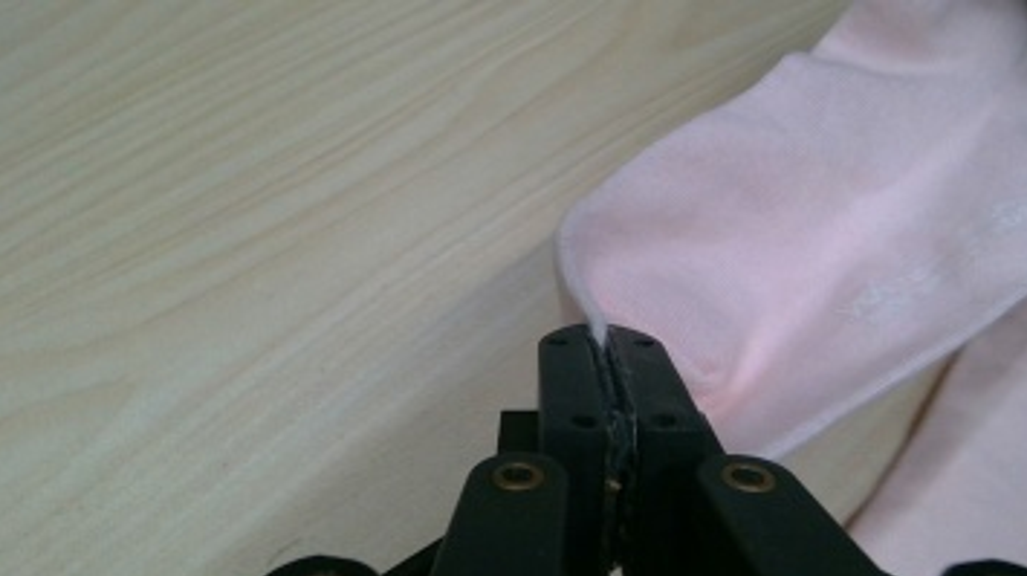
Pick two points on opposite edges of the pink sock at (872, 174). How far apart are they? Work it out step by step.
Physical size ≈ 8.2 cm
Opposite edges: (790, 59), (979, 326)
Apparent size = sqrt((979 - 790)^2 + (326 - 59)^2) = 327 px
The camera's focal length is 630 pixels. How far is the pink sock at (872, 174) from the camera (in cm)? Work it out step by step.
Distance from the camera = focal length * physical size / apparent size = 630 * 8.2 / 327 = 15.8 cm
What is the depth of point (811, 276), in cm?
14.5
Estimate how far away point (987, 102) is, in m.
0.16
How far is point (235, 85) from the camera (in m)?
0.20
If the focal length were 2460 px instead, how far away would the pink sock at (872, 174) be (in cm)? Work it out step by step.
Distance from the camera = focal length * physical size / apparent size = 2460 * 8.2 / 327 = 61.7 cm
